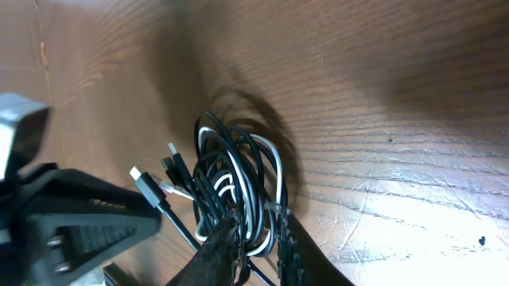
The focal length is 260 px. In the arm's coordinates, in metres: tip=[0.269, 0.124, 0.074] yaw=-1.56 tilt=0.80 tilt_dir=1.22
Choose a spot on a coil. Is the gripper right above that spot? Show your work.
Coil: pixel (238, 183)
Spot straight below the gripper: (350, 183)
Offset right in the picture ≈ -0.061 m
Offset up in the picture ≈ -0.006 m
Picture right, in the arm's axes = (cos(yaw), sin(yaw)) = (cos(-1.56), sin(-1.56)) = (0.011, -1.000)
Picture up, in the arm's axes = (-sin(yaw), cos(yaw)) = (1.000, 0.011)
Move = offset right × picture right + offset up × picture up = -0.061 × (0.011, -1.000) + (-0.006) × (1.000, 0.011) = (-0.007, 0.061) m
Target = tip + move = (0.269, 0.124) + (-0.007, 0.061) = (0.262, 0.185) m
Distance to move = √((-0.007)² + 0.061²) = 0.061 m
Lined up (within 0.02 m)? 0.061 ≥ 0.02, so no
